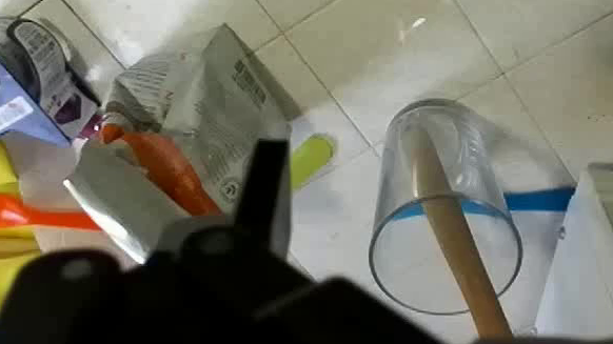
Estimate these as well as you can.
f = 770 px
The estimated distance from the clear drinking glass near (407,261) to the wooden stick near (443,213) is 3.7 centimetres.
